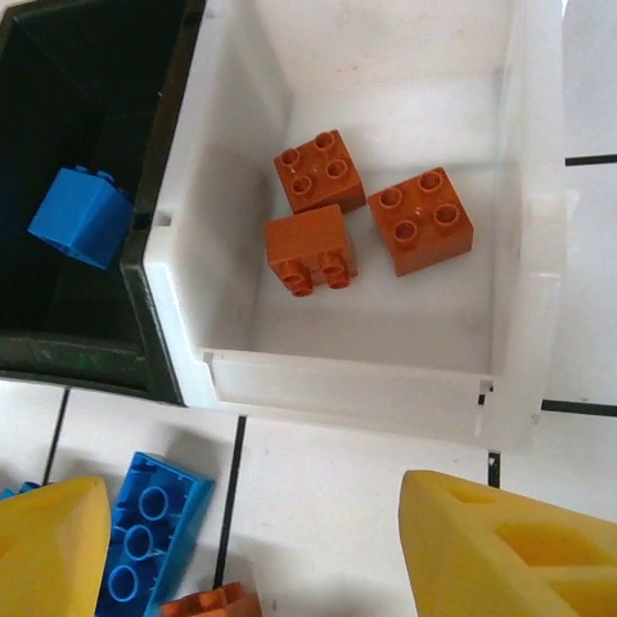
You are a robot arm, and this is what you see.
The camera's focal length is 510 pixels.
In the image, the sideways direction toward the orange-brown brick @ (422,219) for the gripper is right.
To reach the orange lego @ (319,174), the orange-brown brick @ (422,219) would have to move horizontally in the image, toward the left.
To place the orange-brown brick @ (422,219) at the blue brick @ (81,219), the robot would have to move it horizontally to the left in the image.
